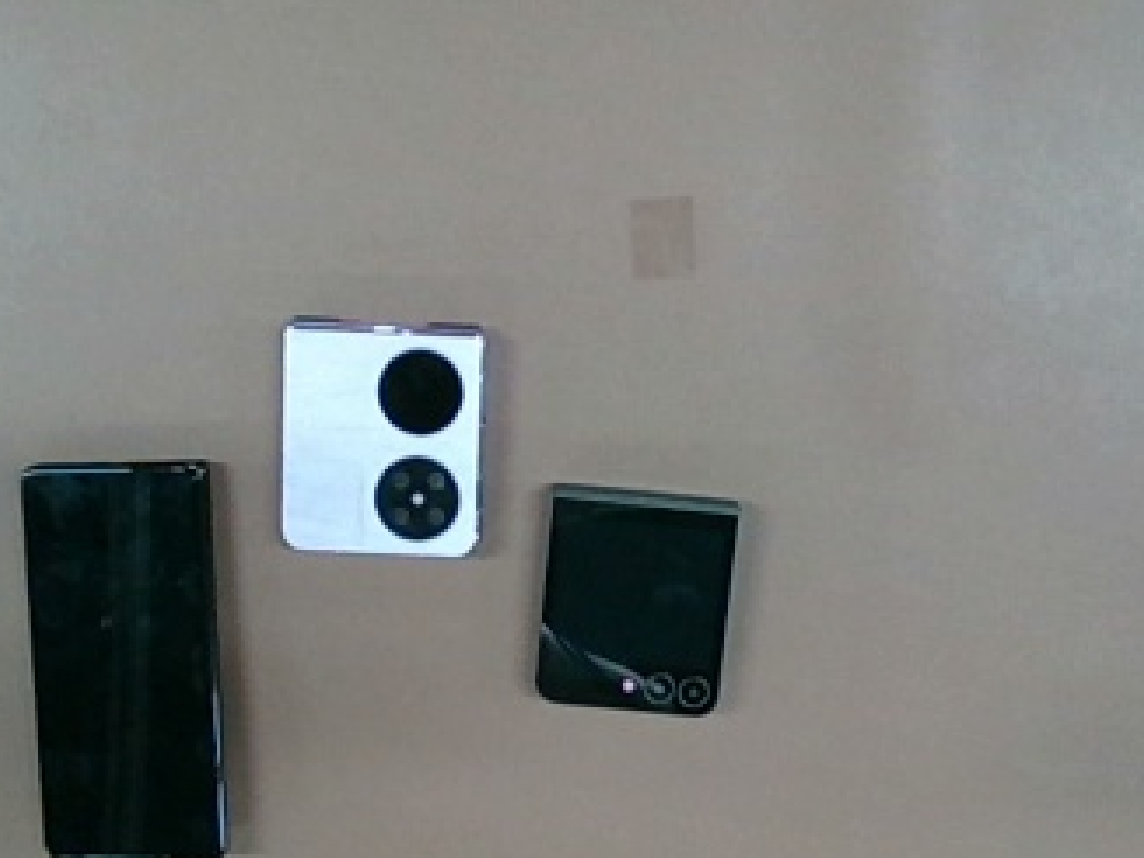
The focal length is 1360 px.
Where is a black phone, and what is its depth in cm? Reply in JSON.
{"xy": [120, 551], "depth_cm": 51.8}
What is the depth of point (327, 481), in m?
0.51
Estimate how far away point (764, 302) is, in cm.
51.4
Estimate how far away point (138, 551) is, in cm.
51.8
